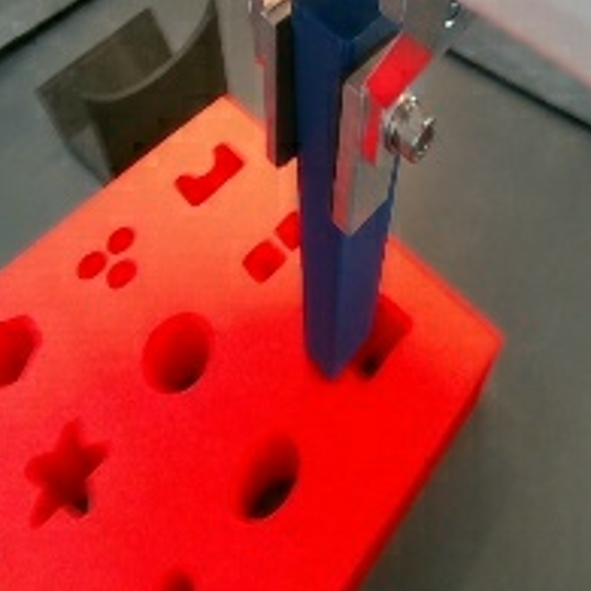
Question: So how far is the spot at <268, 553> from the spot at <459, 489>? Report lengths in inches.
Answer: 4.5 inches

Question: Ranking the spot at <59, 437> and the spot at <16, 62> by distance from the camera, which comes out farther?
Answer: the spot at <16, 62>

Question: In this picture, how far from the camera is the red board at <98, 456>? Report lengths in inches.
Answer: 9.1 inches

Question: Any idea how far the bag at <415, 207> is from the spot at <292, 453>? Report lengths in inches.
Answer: no bag visible

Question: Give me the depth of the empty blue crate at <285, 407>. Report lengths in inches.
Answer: not visible

